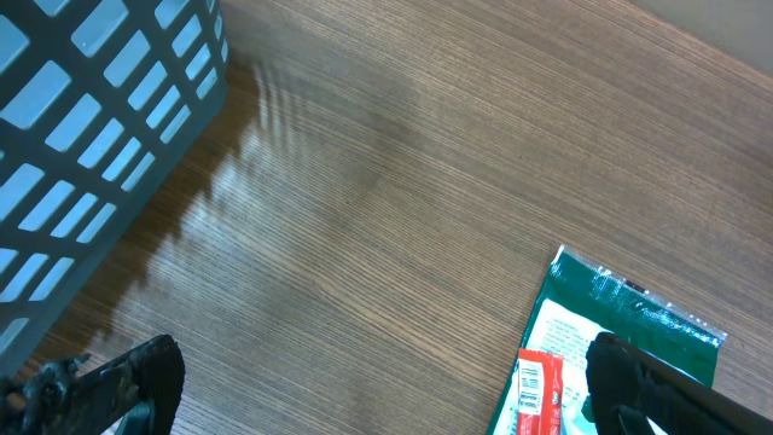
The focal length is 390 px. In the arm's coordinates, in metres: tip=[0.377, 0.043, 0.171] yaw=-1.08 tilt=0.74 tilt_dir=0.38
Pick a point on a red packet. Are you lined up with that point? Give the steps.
Red packet: at (540, 382)
Going straight down, the gripper lands at: (357, 340)
Gap right in the picture ≈ 0.129 m
Gap up in the picture ≈ -0.027 m
Picture right, in the arm's axes = (cos(yaw), sin(yaw)) = (cos(-1.08), sin(-1.08)) = (0.471, -0.882)
Picture up, in the arm's axes = (-sin(yaw), cos(yaw)) = (0.882, 0.471)
Move = gap right × picture right + gap up × picture up = 0.129 × (0.471, -0.882) + (-0.027) × (0.882, 0.471) = (0.037, -0.126) m
Target = tip + move = (0.377, 0.043) + (0.037, -0.126) = (0.414, -0.083) m
Distance to move = √(0.037² + (-0.126)²) = 0.131 m
Lined up (within 0.02 m)? 0.131 ≥ 0.02, so no
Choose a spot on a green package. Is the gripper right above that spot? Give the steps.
Green package: at (592, 302)
Going straight down, the gripper lands at: (357, 340)
Gap right in the picture ≈ 0.175 m
Gap up in the picture ≈ 0.028 m
Picture right, in the arm's axes = (cos(yaw), sin(yaw)) = (cos(-1.08), sin(-1.08)) = (0.471, -0.882)
Picture up, in the arm's axes = (-sin(yaw), cos(yaw)) = (0.882, 0.471)
Move = gap right × picture right + gap up × picture up = 0.175 × (0.471, -0.882) + 0.028 × (0.882, 0.471) = (0.107, -0.141) m
Target = tip + move = (0.377, 0.043) + (0.107, -0.141) = (0.484, -0.098) m
Distance to move = √(0.107² + (-0.141)²) = 0.177 m
Lined up (within 0.02 m)? 0.177 ≥ 0.02, so no
